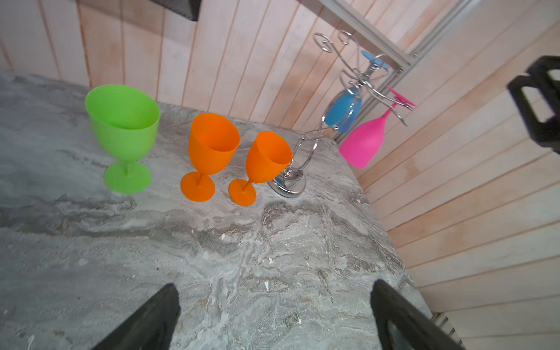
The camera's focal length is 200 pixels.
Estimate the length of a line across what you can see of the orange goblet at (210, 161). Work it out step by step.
Real span ≈ 18.5 cm
Opposite edges: (203, 201), (219, 115)
Span in pixels = √((219 - 203)² + (201 - 115)²) = 87 px
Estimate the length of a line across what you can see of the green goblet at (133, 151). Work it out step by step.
Real span ≈ 18.3 cm
Opposite edges: (116, 85), (143, 189)
Span in pixels = √((143 - 116)² + (189 - 85)²) = 107 px
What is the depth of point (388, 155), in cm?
80.6
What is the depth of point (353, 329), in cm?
45.4
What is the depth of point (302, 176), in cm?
62.8
